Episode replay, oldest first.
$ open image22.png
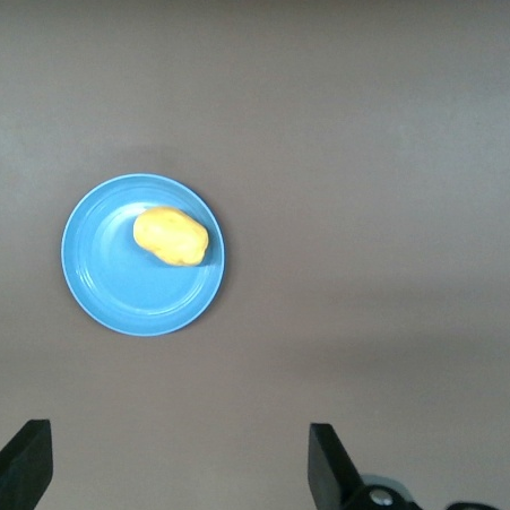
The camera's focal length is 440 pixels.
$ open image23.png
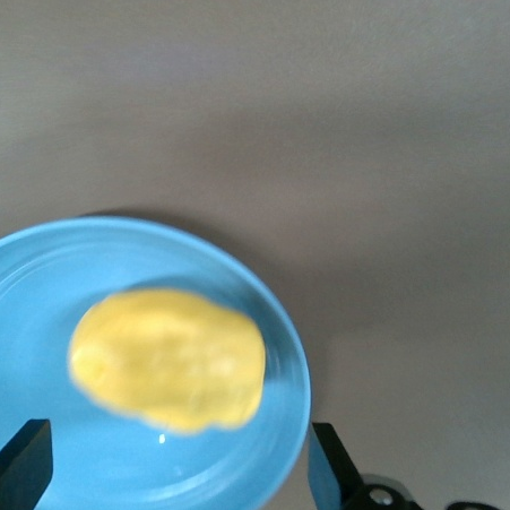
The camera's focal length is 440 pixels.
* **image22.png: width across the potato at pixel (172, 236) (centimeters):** 5.9
